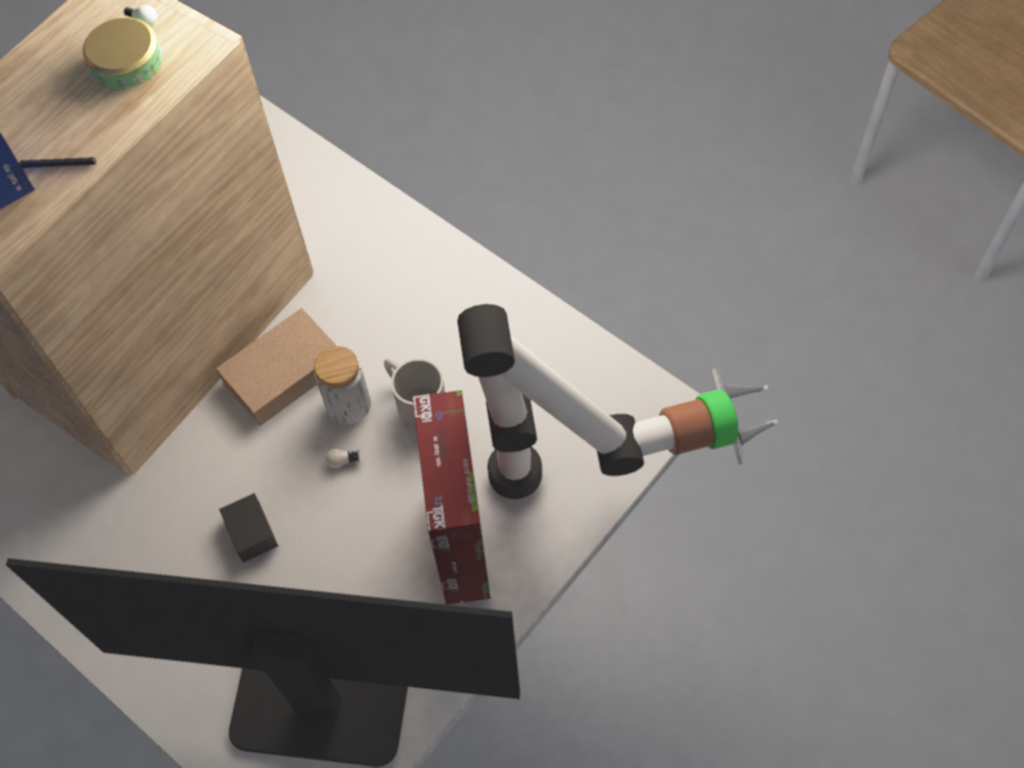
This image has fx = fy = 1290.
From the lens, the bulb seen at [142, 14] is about 1.52 m away.
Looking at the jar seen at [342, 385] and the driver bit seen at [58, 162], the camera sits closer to the driver bit.
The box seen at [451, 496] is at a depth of 1.51 m.
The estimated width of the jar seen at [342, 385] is 0.06 m.
